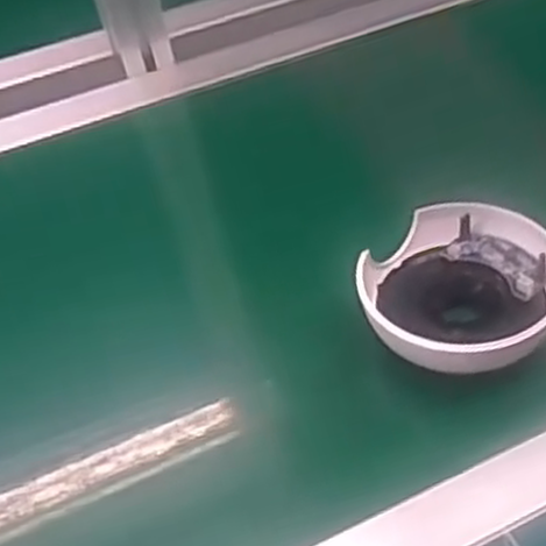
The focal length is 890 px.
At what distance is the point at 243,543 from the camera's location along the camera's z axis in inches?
30.20

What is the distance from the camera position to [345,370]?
31.80 inches

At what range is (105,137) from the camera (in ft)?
2.750

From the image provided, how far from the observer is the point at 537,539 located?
402 mm

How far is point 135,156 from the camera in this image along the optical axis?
83.9cm

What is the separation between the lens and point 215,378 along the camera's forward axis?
95.1 centimetres

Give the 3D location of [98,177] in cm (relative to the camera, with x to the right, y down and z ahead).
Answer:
(-15.3, -8.1, 85.7)

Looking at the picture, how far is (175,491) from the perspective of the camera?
0.727m

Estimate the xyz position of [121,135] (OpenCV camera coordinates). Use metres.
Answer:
(-0.128, -0.115, 0.833)

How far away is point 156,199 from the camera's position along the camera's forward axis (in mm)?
860

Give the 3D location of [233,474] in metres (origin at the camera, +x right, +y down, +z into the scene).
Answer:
(-0.035, 0.175, 0.768)

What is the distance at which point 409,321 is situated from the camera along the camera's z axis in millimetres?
512
